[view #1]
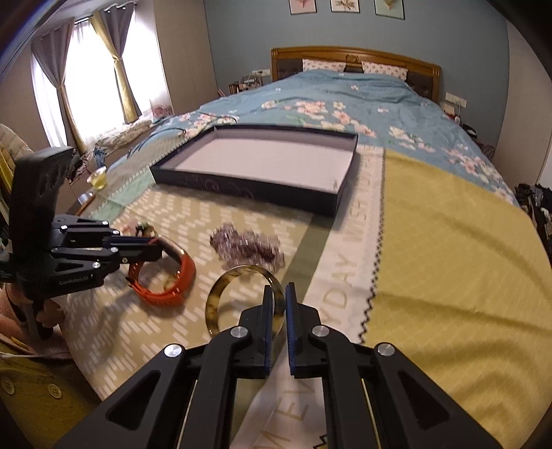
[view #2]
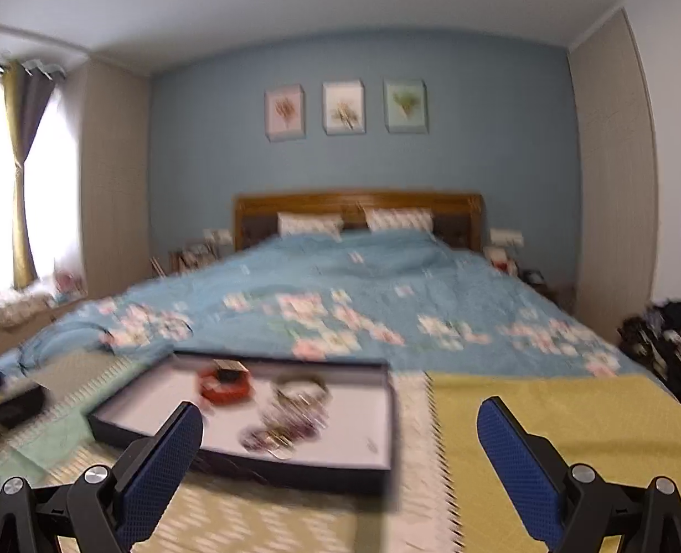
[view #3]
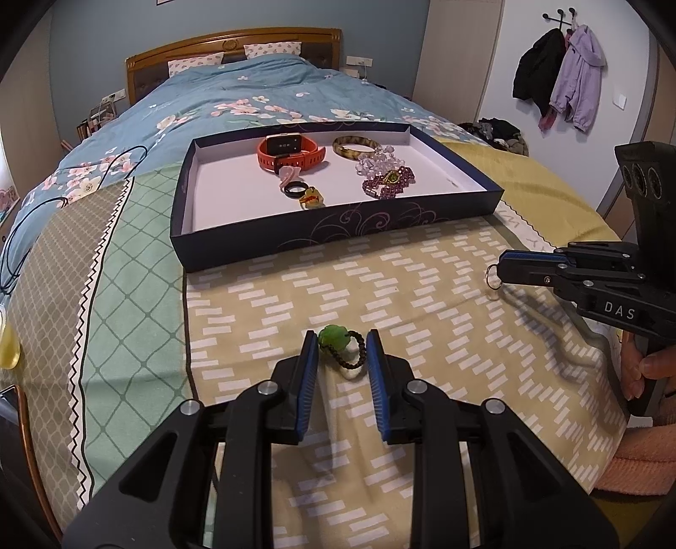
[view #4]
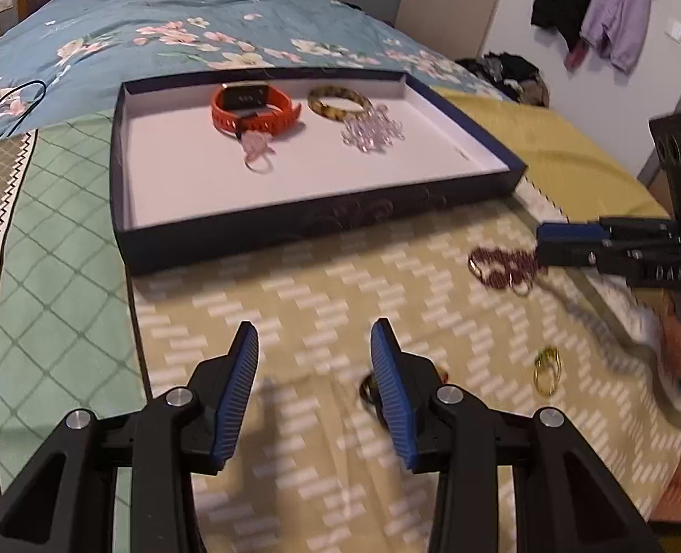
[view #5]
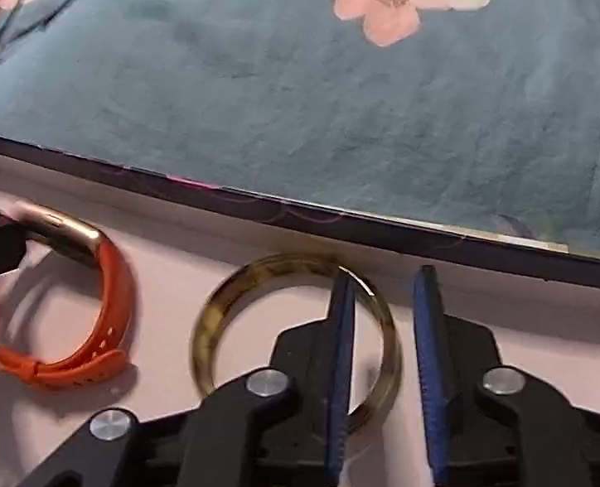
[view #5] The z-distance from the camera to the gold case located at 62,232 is 17.1 centimetres.
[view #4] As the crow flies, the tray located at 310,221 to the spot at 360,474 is 12.5 centimetres.
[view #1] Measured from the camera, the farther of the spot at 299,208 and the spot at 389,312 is the spot at 299,208.
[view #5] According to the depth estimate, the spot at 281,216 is 15.2 centimetres from the camera.
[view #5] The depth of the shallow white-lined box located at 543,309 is 14.1 centimetres.
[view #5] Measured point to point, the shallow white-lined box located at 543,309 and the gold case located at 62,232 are 16.3 centimetres apart.
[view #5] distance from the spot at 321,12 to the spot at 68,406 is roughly 28.4 centimetres
